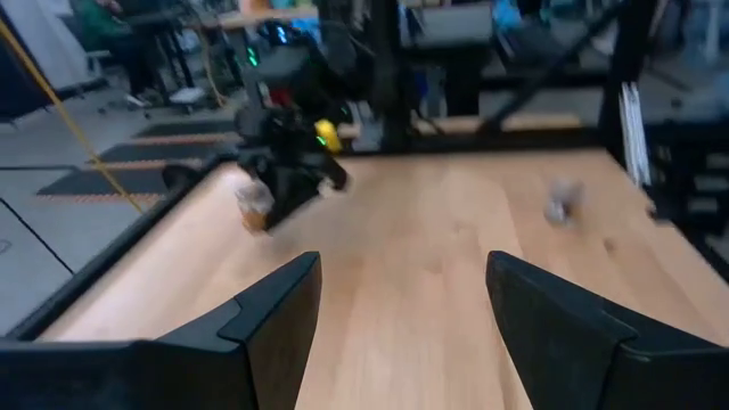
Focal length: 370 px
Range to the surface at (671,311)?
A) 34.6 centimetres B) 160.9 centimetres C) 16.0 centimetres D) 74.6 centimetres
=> A)
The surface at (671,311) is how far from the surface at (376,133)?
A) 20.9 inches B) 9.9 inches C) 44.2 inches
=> A)
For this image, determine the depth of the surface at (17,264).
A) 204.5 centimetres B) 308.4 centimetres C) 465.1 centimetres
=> A)
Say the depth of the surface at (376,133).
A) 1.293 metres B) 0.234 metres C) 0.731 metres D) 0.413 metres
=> C)
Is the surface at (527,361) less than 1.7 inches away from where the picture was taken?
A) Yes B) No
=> B)
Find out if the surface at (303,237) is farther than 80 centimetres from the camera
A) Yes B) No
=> B)
